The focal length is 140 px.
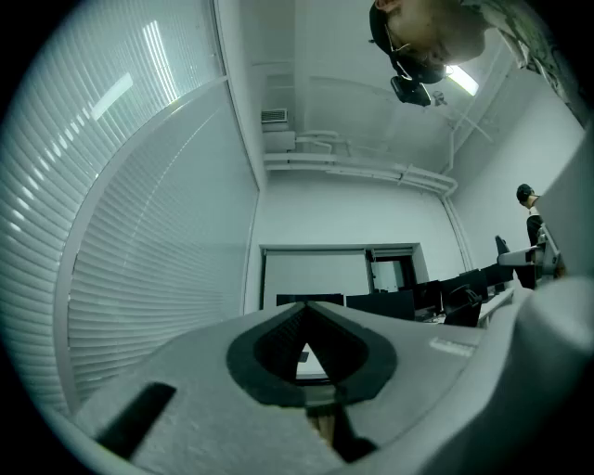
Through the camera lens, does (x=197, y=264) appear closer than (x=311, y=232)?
Yes

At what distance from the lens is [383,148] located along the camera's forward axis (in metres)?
1.974

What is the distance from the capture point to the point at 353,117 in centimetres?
164.8

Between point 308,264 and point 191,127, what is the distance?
158.2cm

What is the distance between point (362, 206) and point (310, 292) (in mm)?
1345

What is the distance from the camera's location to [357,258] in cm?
168.4

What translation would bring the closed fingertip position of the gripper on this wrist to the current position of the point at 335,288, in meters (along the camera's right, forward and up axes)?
(0.405, 1.415, -0.558)

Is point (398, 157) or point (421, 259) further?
point (398, 157)

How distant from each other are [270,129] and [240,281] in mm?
1770

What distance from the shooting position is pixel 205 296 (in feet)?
2.153

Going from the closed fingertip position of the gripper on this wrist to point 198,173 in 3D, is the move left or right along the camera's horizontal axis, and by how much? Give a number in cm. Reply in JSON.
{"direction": "left", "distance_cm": 51.7}

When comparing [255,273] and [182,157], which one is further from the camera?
[255,273]

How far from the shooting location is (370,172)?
1.781 m

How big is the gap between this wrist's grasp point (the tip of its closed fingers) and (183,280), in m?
0.674

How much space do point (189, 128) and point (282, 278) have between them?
60.05 inches

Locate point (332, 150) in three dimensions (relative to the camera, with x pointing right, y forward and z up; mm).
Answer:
(498, 1885, 1280)

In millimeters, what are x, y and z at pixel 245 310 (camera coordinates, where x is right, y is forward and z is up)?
(-467, 1085, -645)

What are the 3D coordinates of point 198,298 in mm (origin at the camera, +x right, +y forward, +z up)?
(-521, 593, -321)

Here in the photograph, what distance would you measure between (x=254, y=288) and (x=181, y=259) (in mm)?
1001

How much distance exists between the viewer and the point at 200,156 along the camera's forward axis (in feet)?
1.862

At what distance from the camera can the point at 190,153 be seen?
0.499m

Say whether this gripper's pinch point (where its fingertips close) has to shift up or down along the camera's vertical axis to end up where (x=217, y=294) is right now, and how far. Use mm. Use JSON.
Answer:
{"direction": "down", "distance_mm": 320}

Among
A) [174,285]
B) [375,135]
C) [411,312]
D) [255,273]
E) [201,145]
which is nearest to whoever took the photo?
[174,285]

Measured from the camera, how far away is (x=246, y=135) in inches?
41.48

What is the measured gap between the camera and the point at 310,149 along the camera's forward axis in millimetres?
1888

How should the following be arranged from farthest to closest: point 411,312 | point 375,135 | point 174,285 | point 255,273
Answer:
1. point 375,135
2. point 255,273
3. point 411,312
4. point 174,285

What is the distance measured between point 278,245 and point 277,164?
3.497ft
